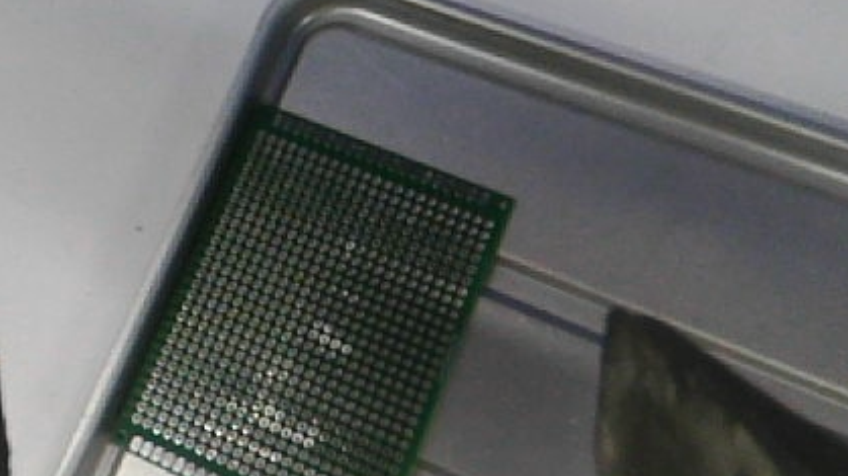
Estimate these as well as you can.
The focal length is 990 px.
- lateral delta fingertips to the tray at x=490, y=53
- Right 4.2 centimeters.
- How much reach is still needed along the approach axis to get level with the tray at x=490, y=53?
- 10.2 centimeters.
